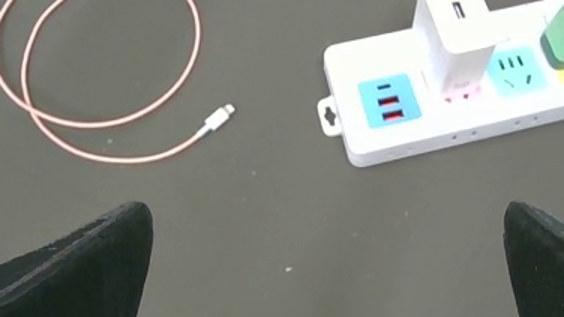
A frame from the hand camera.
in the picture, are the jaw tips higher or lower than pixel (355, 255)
Higher.
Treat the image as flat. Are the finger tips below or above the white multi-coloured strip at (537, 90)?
Below.
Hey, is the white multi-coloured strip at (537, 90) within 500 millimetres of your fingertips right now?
Yes.
